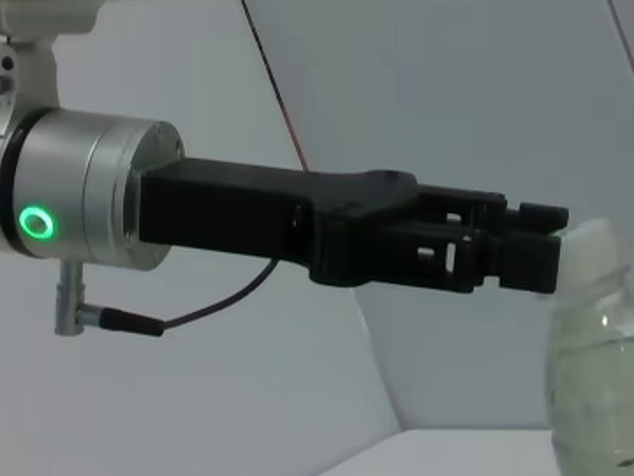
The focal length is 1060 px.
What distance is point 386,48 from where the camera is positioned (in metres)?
0.81

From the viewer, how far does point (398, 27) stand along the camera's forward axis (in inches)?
31.24

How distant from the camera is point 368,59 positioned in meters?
0.84

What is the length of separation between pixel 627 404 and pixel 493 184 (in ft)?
1.39

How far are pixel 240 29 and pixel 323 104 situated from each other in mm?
114

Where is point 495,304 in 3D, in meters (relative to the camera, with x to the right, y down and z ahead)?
(0.136, 0.050, 0.810)

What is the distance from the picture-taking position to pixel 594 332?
14.00 inches

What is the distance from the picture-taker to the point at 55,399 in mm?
855

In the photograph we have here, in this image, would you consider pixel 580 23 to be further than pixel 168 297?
No

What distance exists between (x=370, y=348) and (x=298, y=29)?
295 millimetres

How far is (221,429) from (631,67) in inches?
18.44

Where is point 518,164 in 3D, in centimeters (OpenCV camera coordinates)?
(14.1, -5.1, 73.7)

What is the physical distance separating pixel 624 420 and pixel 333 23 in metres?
0.57

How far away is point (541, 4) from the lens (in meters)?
0.67

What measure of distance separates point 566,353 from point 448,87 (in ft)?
1.42

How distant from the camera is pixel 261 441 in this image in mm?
924

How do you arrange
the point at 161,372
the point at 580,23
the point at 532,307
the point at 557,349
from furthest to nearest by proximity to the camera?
1. the point at 161,372
2. the point at 532,307
3. the point at 580,23
4. the point at 557,349

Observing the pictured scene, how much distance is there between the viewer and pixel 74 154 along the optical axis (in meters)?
0.39

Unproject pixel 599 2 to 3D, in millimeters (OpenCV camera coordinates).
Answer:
(170, -142, 631)

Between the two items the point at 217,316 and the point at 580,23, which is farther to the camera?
the point at 217,316

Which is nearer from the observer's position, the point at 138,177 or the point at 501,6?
the point at 138,177

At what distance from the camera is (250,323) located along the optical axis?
93.0 cm

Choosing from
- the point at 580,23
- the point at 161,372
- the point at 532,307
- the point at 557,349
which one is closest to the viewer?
the point at 557,349
